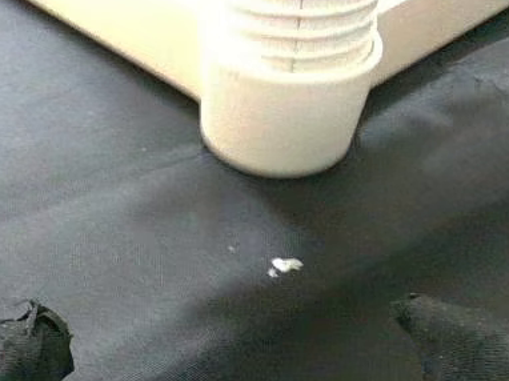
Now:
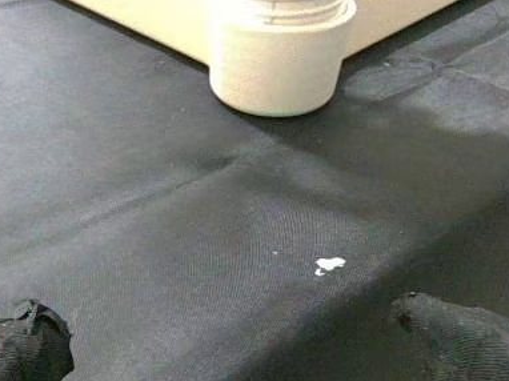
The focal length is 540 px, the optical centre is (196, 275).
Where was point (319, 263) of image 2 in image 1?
[274, 263]
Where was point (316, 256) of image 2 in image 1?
[273, 255]
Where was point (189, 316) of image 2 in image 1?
[135, 306]
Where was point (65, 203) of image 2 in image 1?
[33, 180]
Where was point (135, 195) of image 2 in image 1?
[103, 177]
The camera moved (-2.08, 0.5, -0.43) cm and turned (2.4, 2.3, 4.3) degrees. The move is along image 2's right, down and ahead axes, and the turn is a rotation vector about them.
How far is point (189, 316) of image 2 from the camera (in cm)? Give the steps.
Same point in image 1: (135, 306)
Lens distortion: small
With the camera's turn undone = (135, 306) rotated by (-2.4, -2.3, -4.3) degrees = (116, 334)
Disparity in x = 116 - 189 = -73 px
Pixels from centre = 116 - 196 = -80 px
Depth = (focal length * move right - pixels from centre * move ahead) / disparity = (540 * (-2.08) - (-80) * (-0.43)) / (-73) = (-1123.2 - 34.4) / (-73) = -1157.6 / (-73) = 15.9 cm
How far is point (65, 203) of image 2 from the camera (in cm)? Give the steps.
Same point in image 1: (33, 180)
Lens distortion: small
With the camera's turn undone = (33, 180) rotated by (-2.4, -2.3, -4.3) degrees = (4, 215)
Disparity in x = 4 - 65 = -61 px
Pixels from centre = 4 - 196 = -192 px
Depth = (focal length * move right - pixels from centre * move ahead) / disparity = (540 * (-2.08) - (-192) * (-0.43)) / (-61) = (-1123.2 - 82.56) / (-61) = -1205.76 / (-61) = 19.8 cm
